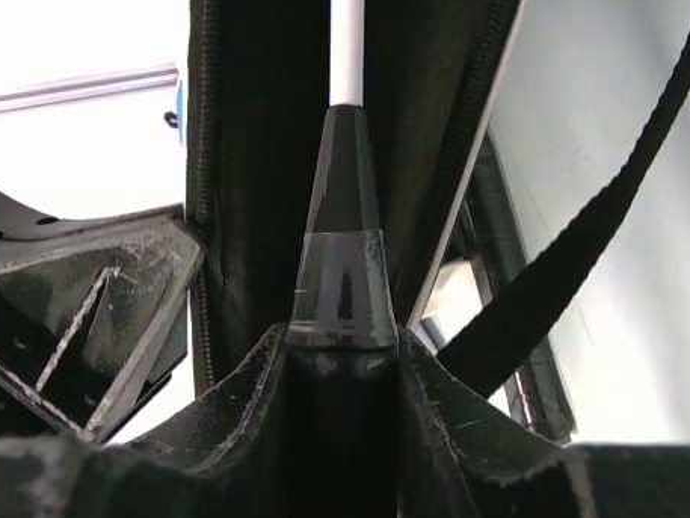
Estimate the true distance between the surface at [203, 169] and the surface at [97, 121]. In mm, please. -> 940
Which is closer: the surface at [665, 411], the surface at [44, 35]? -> surface at [665, 411]
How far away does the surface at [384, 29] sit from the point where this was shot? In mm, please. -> 154
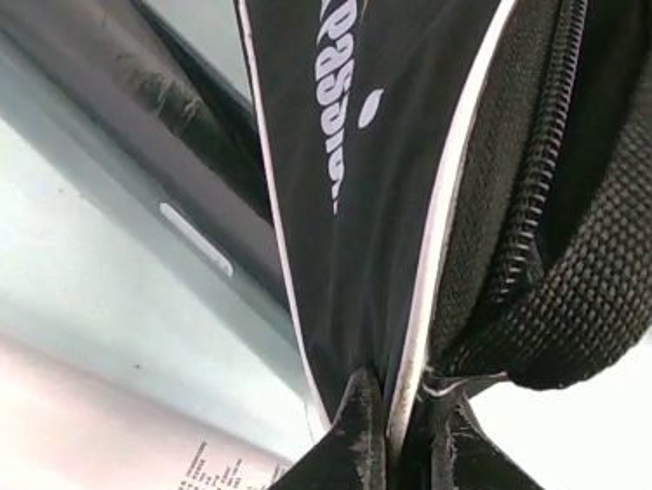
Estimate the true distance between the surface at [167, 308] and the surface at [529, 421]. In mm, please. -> 192
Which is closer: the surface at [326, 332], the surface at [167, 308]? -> surface at [326, 332]
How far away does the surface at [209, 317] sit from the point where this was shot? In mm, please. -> 337
